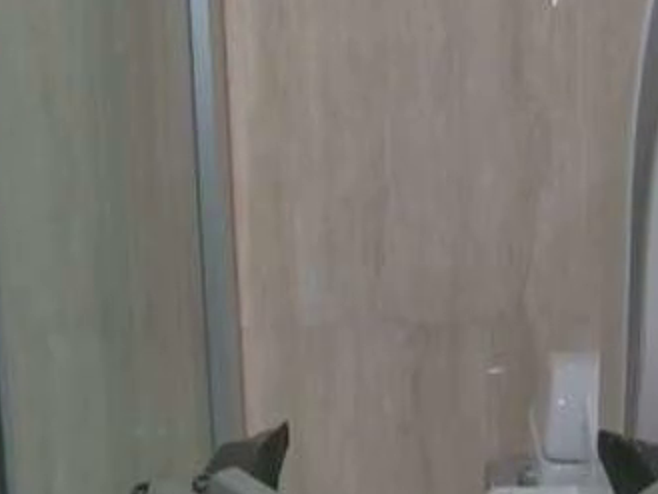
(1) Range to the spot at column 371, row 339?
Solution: Around 29.5 in.
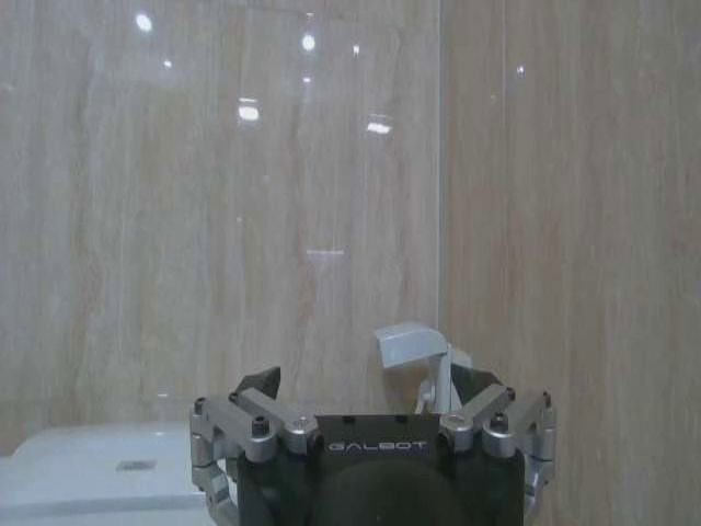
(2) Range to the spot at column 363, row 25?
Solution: Around 27.2 in.
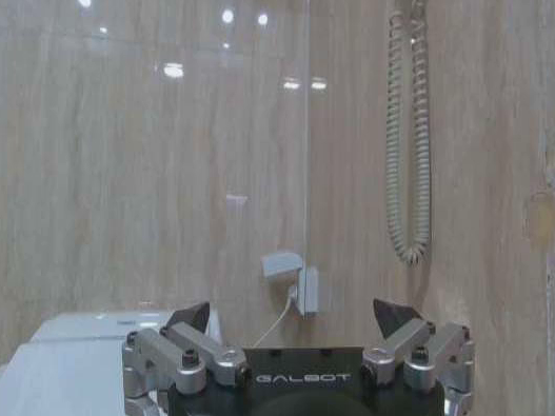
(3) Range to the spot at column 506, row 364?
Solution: Around 11.7 in.
